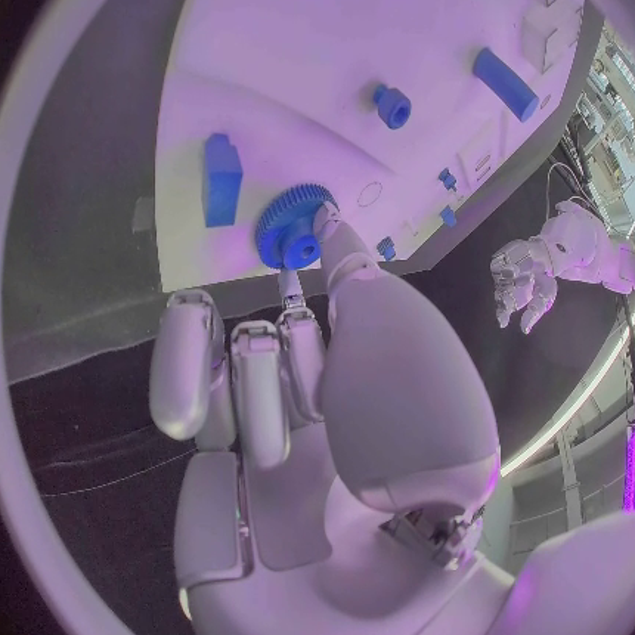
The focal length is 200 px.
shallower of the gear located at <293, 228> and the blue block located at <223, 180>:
the blue block
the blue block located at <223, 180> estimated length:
3 centimeters
